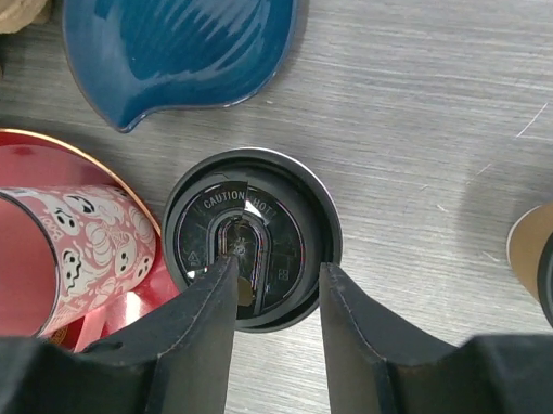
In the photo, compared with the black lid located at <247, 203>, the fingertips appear lower.
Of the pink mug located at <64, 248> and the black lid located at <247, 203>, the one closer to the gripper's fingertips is the black lid.
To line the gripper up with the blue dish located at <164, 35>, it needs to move 8.4 centimeters left.
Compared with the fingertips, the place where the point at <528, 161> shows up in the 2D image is higher.
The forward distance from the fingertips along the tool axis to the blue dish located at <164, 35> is 21.3 centimeters.
